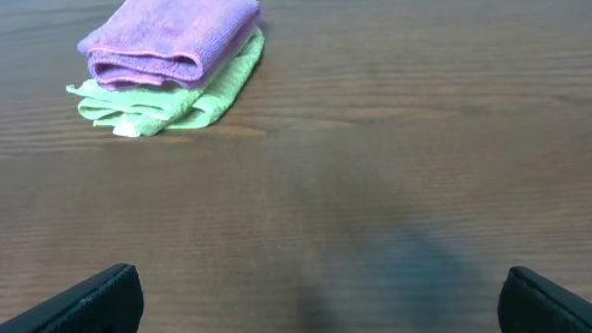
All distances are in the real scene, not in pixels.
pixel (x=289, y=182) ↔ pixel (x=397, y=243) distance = 9 centimeters
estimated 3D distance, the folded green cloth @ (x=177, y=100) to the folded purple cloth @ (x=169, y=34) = 5 centimeters
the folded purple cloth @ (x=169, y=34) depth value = 32 centimeters
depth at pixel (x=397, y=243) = 24 centimeters
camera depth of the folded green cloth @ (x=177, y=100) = 32 centimeters
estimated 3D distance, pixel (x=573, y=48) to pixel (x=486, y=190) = 20 centimeters
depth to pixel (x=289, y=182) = 28 centimeters
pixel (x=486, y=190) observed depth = 26 centimeters
